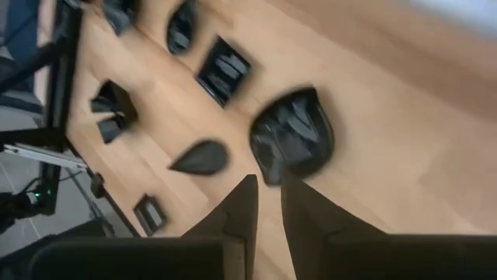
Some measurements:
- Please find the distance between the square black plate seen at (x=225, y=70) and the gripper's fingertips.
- The square black plate seen at (x=225, y=70) is 211 mm away.
